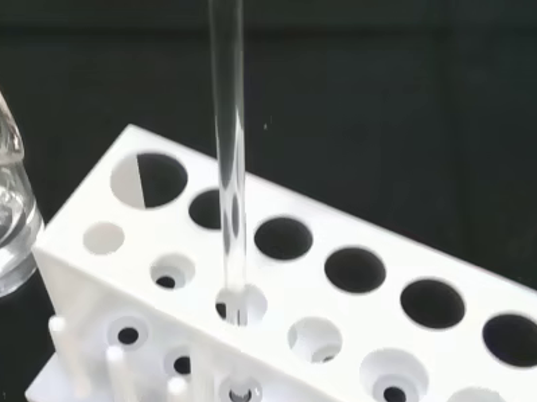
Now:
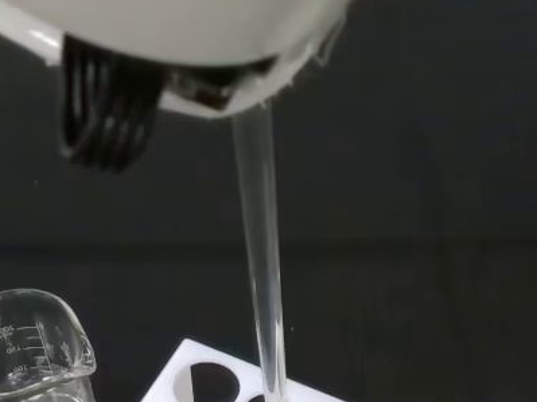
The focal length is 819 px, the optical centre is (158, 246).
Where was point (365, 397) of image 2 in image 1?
[338, 198]
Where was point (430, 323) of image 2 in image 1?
[419, 118]
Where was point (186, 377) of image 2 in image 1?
[130, 168]
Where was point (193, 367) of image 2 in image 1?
[139, 158]
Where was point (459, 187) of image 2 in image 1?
out of view
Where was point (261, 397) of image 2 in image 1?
[215, 192]
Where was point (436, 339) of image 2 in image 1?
[425, 136]
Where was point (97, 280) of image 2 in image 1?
[47, 64]
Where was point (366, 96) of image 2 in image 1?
out of view
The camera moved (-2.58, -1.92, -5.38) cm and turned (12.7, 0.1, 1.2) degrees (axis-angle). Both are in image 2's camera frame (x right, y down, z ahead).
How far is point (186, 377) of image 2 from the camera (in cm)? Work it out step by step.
Same point in image 1: (130, 168)
Lens distortion: small
Corrected for the turn = (130, 168) rotated by (-12.7, -0.1, -1.2) degrees = (129, 351)
Shift in x = 129 - 186 = -57 px
Pixels from centre = 129 - 158 = -29 px
Depth = (focal length × move right - pixels from centre × move ahead) / shift = (819 × (-2.58) - (-29) × (-5.38)) / (-57) = (-2113.02 - 156.02) / (-57) = -2269.04 / (-57) = 39.8 cm
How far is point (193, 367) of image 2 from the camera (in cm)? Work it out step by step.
Same point in image 1: (139, 158)
Lens distortion: small
Corrected for the turn = (139, 158) rotated by (-12.7, -0.1, -1.2) degrees = (138, 341)
Shift in x = 138 - 193 = -55 px
Pixels from centre = 138 - 158 = -20 px
Depth = (focal length × move right - pixels from centre × move ahead) / shift = (819 × (-2.58) - (-20) × (-5.38)) / (-55) = (-2113.02 - 107.6) / (-55) = -2220.62 / (-55) = 40.4 cm
